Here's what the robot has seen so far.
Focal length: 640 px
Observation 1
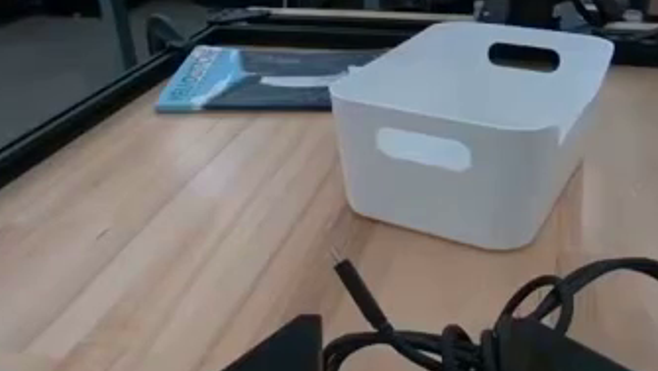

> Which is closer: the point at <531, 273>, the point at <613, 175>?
The point at <531, 273>
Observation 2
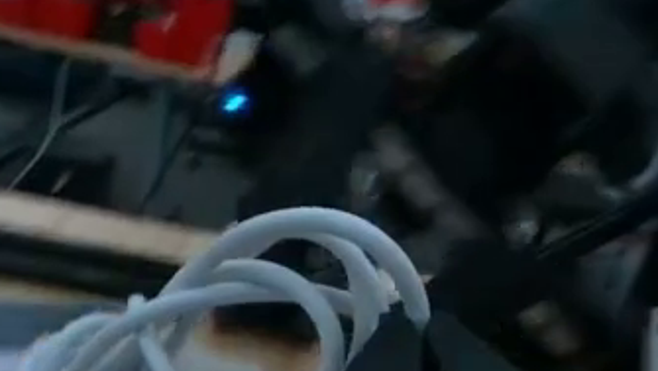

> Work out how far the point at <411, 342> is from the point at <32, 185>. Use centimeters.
316.6 cm
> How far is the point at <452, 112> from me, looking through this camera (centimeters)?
24.4 cm
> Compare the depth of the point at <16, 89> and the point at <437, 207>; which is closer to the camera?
The point at <437, 207>
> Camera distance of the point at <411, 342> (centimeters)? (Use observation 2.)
9.1 cm
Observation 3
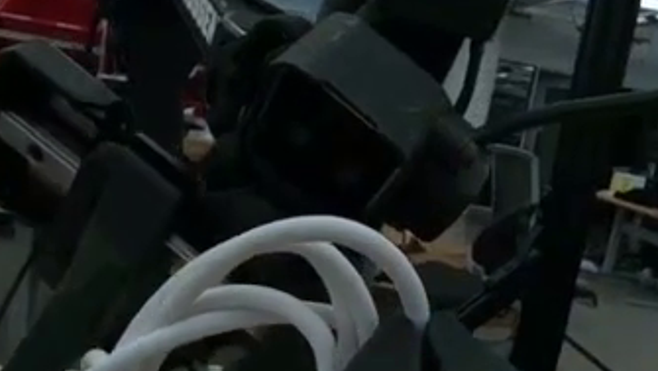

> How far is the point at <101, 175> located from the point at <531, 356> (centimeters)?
50.9 cm
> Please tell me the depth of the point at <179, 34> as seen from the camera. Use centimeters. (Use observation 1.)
75.2 cm
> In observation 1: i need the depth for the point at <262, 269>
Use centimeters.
36.6 cm
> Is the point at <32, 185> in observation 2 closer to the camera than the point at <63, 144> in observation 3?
No
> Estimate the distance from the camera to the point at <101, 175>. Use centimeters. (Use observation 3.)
18.9 cm
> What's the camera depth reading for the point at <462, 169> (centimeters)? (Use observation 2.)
24.5 cm
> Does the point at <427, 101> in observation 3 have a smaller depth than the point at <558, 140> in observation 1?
Yes
